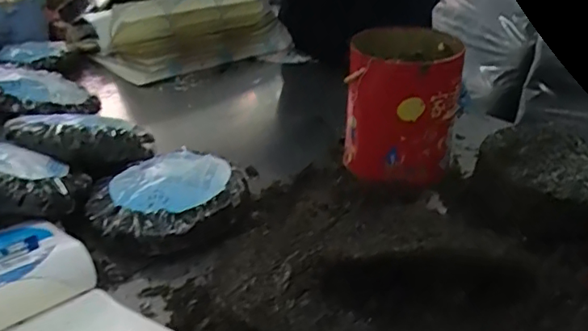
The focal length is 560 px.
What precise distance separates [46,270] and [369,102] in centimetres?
44.7

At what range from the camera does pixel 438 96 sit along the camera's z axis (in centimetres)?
71.6

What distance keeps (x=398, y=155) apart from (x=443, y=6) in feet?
5.963

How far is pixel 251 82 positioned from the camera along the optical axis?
3.999 feet

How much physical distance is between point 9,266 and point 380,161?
470 millimetres

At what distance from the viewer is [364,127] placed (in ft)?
2.590

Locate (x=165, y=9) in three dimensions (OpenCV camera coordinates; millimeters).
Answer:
(-306, -374, 1338)

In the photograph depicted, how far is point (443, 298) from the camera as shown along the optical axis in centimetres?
41.5

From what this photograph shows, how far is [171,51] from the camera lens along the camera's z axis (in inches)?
49.10

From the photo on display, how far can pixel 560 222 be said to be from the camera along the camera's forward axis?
0.624m

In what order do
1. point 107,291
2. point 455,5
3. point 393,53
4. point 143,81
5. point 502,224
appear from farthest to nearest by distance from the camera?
point 455,5
point 143,81
point 393,53
point 502,224
point 107,291

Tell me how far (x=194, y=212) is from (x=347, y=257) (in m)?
0.299

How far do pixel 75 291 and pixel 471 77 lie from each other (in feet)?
6.168

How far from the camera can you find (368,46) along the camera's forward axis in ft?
2.588

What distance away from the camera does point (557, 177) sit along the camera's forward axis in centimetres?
65.3

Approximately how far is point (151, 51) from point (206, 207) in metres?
0.631

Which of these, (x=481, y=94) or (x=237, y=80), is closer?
(x=237, y=80)

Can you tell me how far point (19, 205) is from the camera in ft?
2.072

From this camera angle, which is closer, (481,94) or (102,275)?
(102,275)

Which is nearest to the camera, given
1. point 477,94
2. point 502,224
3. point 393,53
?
point 502,224

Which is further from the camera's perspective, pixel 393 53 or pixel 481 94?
pixel 481 94

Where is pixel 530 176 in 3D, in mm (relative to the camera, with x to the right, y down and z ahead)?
(279, 13, 661)

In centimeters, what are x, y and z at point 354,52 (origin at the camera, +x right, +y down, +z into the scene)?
(8.1, -15.3, 75.2)
